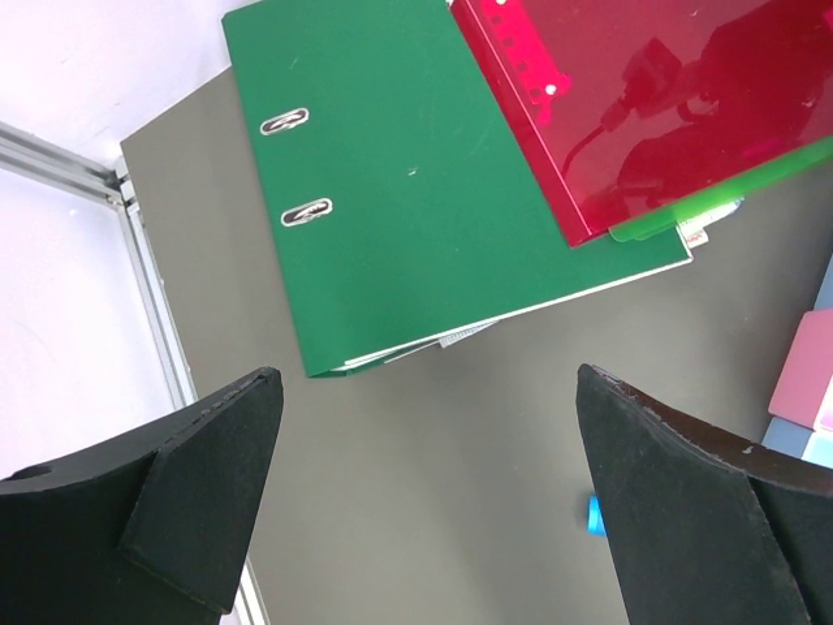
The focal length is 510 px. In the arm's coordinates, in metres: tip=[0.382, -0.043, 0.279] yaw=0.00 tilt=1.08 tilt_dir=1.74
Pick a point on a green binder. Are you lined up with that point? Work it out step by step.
Green binder: at (414, 228)
Where the gripper would land if lowered straight down: (531, 397)
Gap right in the image: about -0.070 m
Gap up in the image: about 0.119 m
Image right, in the arm's axes = (cos(yaw), sin(yaw)) = (cos(0.00), sin(0.00)) = (1.000, 0.000)
Image up, in the arm's axes = (-sin(yaw), cos(yaw)) = (0.000, 1.000)
Move = gap right * image right + gap up * image up = -0.070 * (1.000, 0.000) + 0.119 * (0.000, 1.000) = (-0.070, 0.119) m
Goal = tip + move = (0.382, -0.043) + (-0.070, 0.119) = (0.312, 0.076) m
Length of the move = sqrt((-0.070)^2 + 0.119^2) = 0.138 m
Lined up (within 0.02 m)? 0.138 >= 0.02, so no
